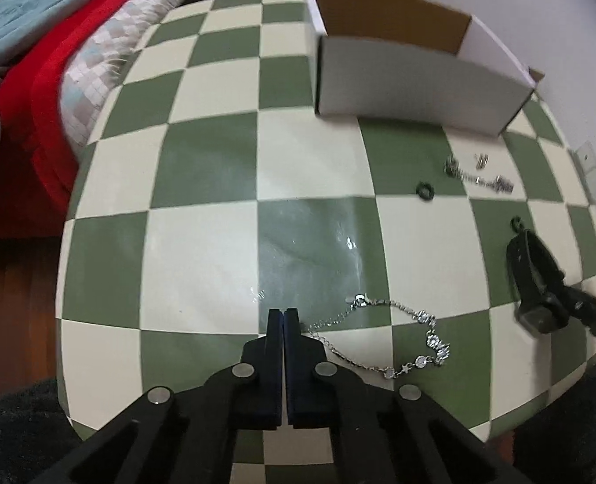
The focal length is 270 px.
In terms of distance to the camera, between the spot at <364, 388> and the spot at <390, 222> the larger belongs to the spot at <390, 222>.
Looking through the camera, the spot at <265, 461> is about 4.4 inches away.
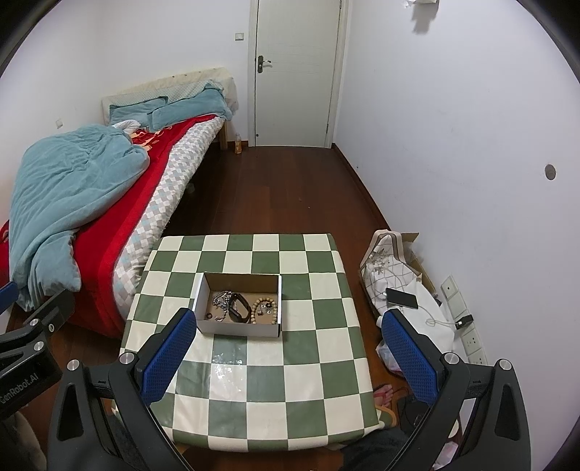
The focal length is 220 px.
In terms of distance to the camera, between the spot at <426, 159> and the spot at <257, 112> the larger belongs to the spot at <257, 112>.
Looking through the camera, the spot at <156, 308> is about 18.2 inches away.
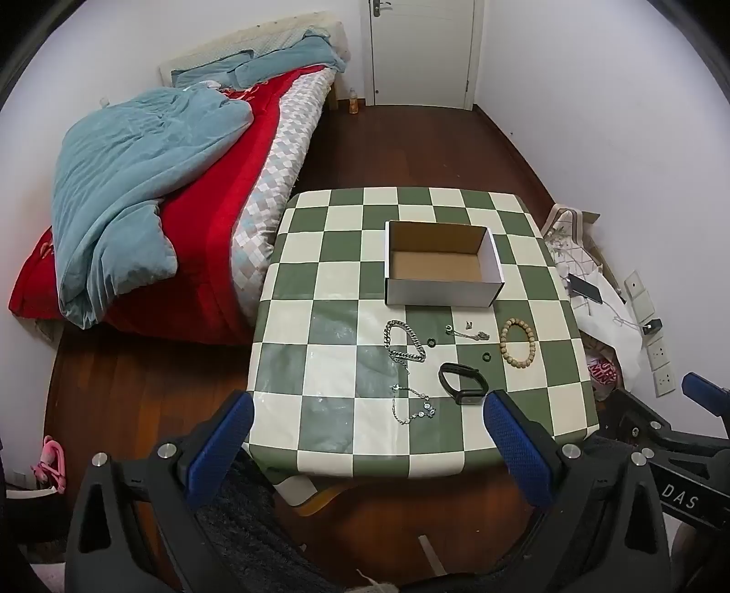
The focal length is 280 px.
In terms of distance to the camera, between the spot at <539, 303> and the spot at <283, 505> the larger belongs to the spot at <283, 505>.
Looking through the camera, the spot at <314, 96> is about 39.5 inches away.
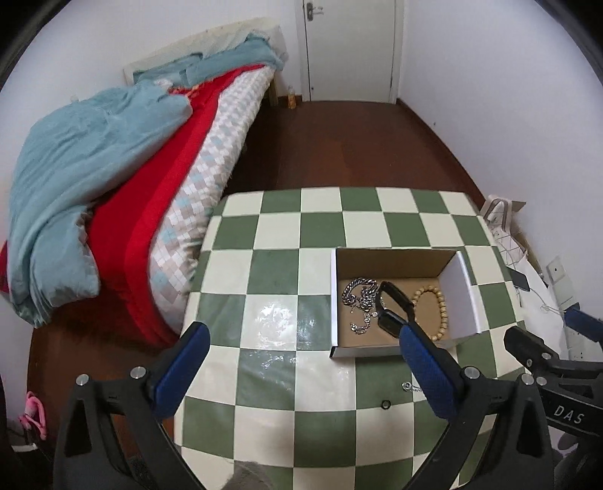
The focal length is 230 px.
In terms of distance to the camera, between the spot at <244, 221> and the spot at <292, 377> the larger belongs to the spot at <244, 221>.
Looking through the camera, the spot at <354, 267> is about 11.7 inches away.
